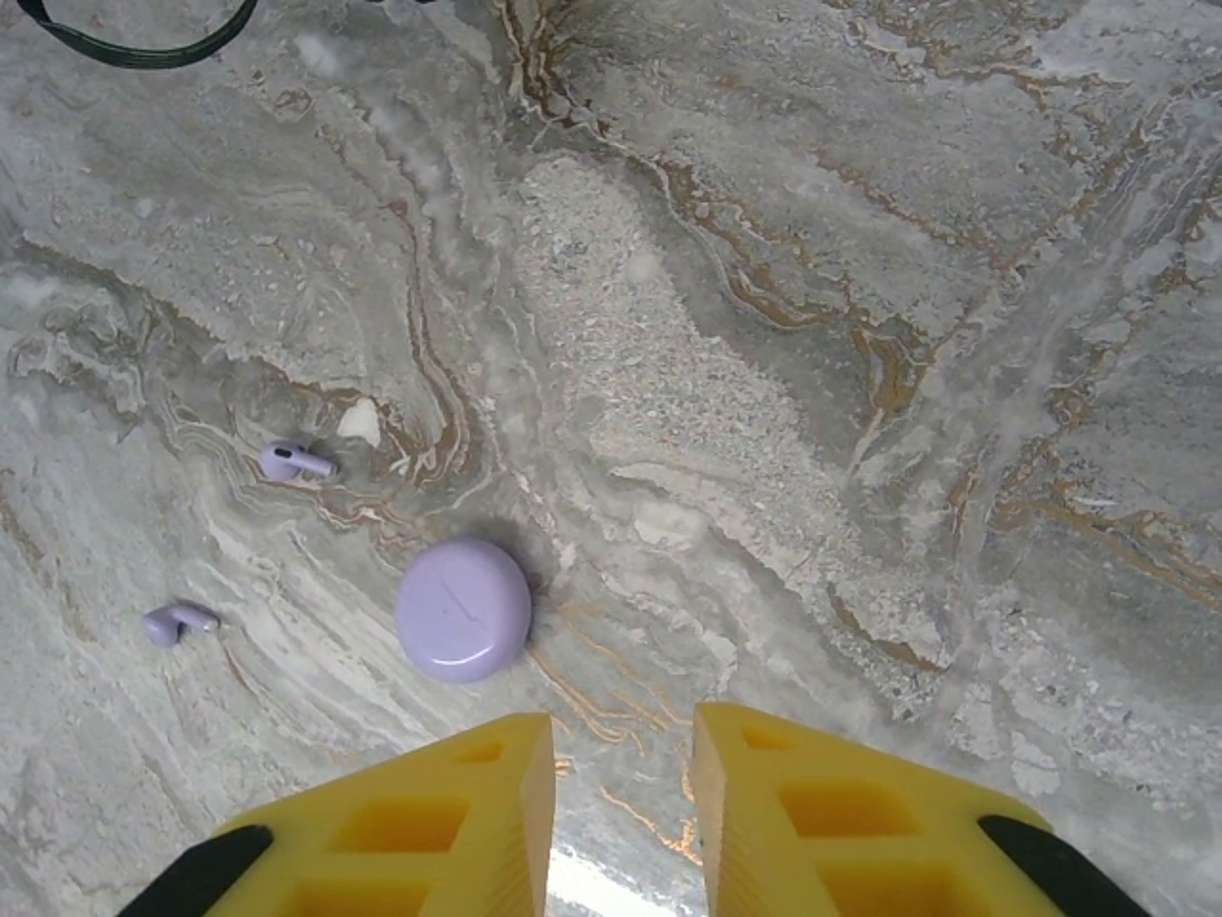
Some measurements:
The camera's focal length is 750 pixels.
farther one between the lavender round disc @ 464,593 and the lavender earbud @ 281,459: lavender earbud
